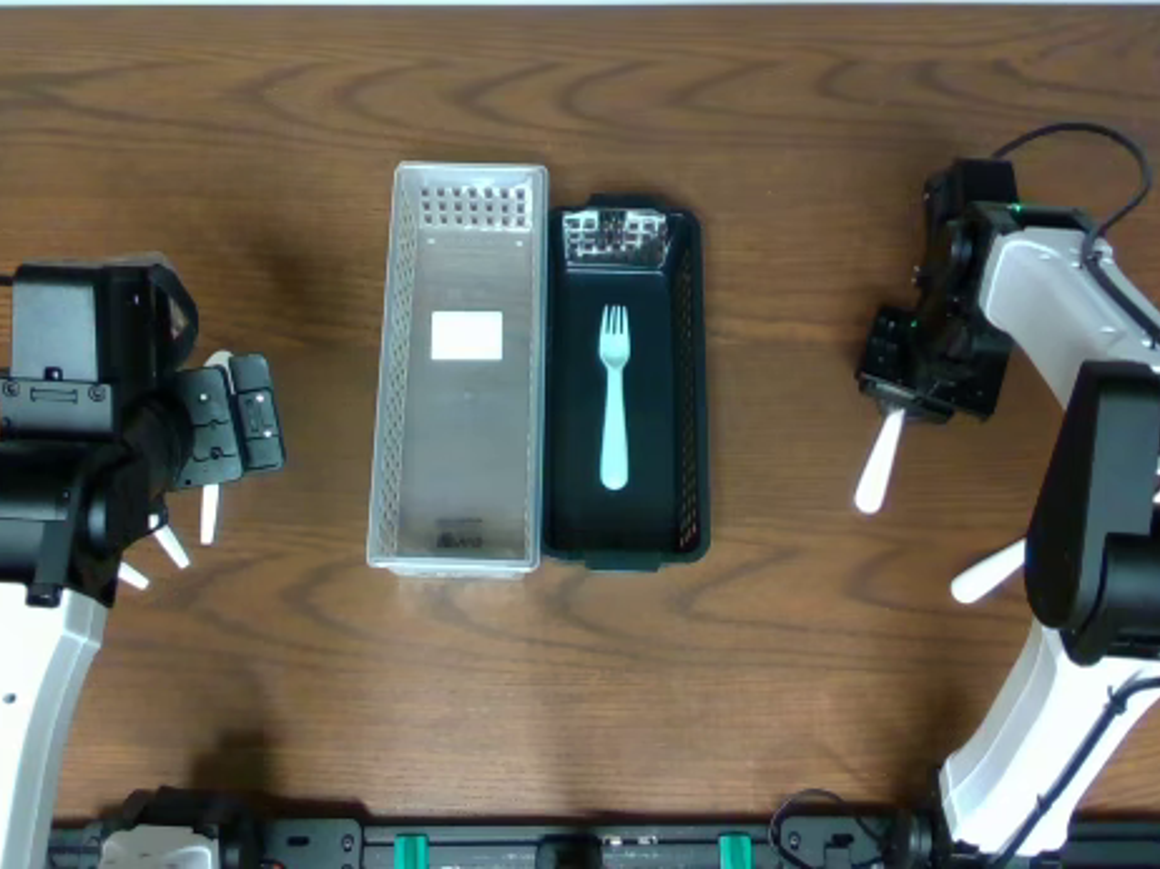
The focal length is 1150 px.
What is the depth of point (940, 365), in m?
0.811
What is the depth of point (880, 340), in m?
0.868
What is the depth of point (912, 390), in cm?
85.2
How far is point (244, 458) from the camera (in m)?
0.643
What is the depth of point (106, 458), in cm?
47.1
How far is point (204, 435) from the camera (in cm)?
62.7
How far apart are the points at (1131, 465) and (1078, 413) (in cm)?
3.2
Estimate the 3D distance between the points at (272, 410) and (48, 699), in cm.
24.0
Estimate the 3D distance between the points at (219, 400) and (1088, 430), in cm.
43.0
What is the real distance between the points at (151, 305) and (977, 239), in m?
0.483
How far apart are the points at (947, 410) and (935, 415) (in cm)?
1.1
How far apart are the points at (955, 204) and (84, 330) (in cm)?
58.1
